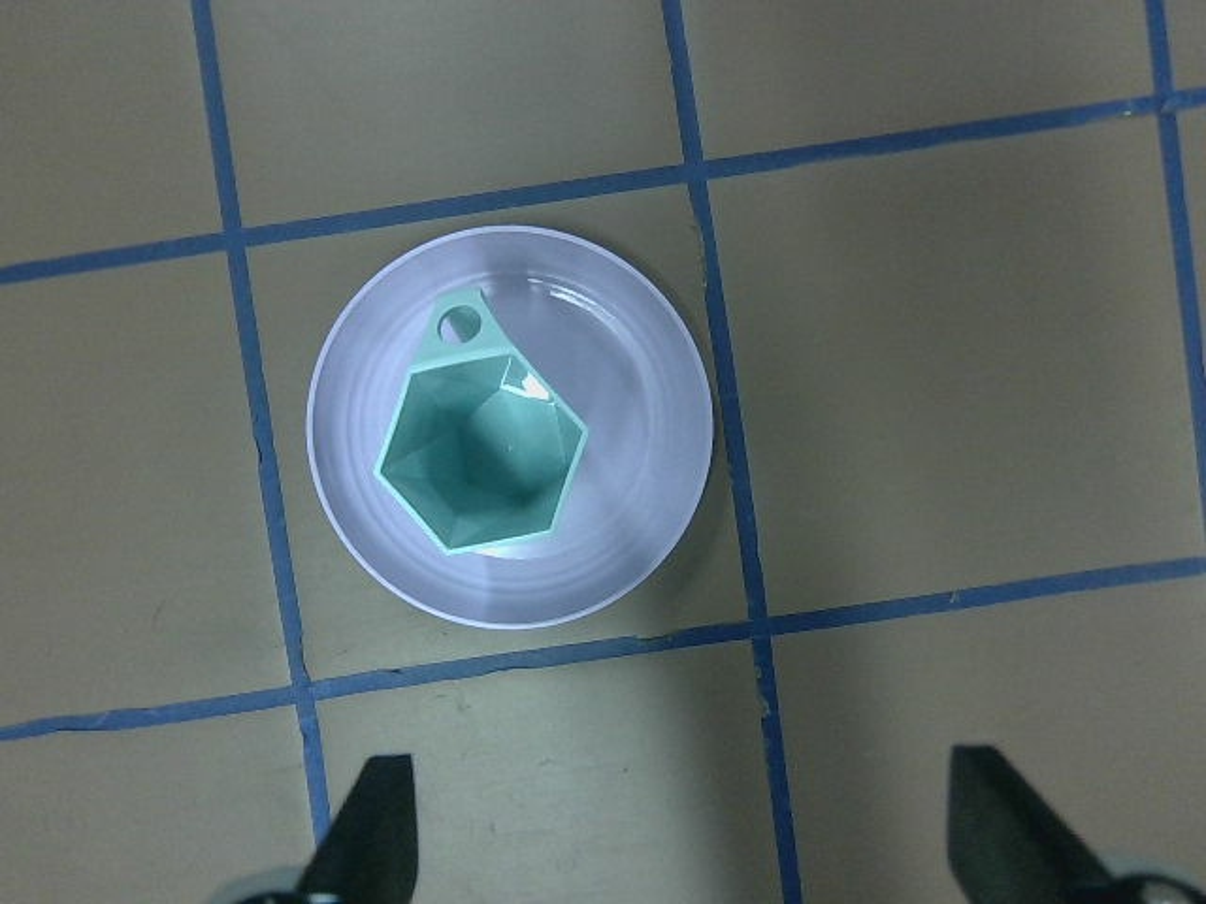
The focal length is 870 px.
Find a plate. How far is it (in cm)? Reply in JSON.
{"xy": [592, 324], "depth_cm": 44.7}
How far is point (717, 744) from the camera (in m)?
0.46
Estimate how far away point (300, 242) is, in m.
0.45
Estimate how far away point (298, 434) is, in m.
0.46
